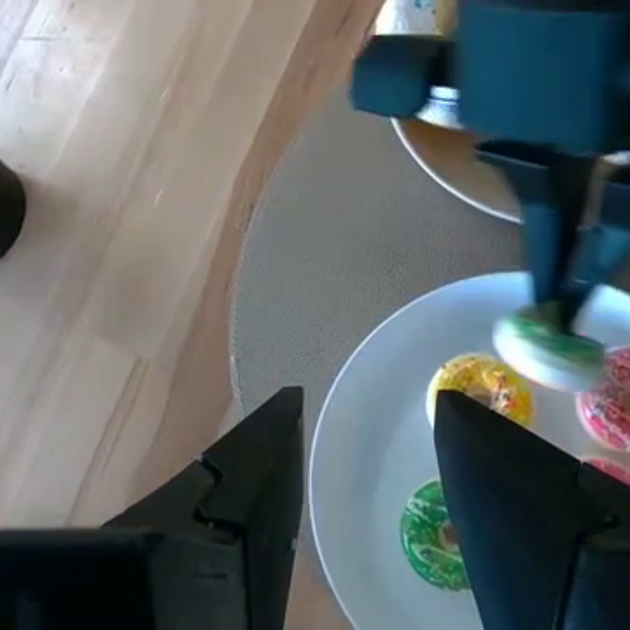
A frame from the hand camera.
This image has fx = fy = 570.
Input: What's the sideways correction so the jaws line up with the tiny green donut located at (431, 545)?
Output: The lateral move that lines the hand up with the tiny green donut located at (431, 545) is 36 millimetres to the right.
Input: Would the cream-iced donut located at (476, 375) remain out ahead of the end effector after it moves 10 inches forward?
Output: No.
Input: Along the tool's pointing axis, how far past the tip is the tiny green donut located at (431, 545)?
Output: The axial distance from the jaws to the tiny green donut located at (431, 545) is 108 millimetres.
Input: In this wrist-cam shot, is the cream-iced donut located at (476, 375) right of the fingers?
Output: Yes.
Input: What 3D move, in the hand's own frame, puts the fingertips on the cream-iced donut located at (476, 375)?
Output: In the end effector's frame, the offset from the fingertips to the cream-iced donut located at (476, 375) is 60 millimetres to the right, 60 millimetres down and 146 millimetres forward.
